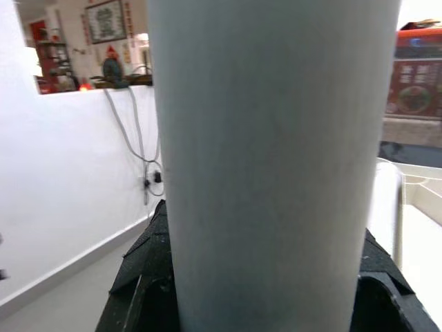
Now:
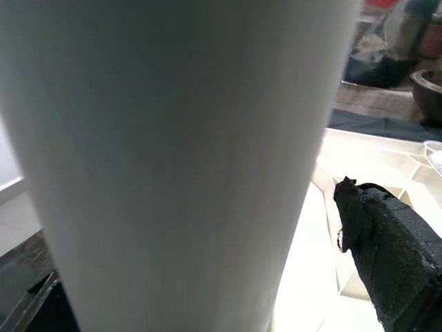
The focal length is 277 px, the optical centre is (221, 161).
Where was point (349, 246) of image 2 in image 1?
on the gripper
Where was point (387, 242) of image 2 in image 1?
on the gripper
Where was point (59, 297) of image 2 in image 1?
on the gripper
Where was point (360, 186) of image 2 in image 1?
on the gripper
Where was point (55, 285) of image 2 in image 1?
on the gripper
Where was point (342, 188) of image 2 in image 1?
on the gripper
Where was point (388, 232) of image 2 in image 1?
on the gripper
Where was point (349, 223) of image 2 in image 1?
on the gripper
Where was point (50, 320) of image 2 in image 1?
on the gripper
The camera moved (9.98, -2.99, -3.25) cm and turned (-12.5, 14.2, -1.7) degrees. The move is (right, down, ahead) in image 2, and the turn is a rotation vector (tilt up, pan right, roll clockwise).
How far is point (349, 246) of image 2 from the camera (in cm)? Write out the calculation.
In image 1: it moves with the camera, so can't triangulate
Depth ≈ 8.2 cm
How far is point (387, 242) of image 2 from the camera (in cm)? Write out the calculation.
In image 1: it moves with the camera, so can't triangulate
Depth ≈ 6.9 cm
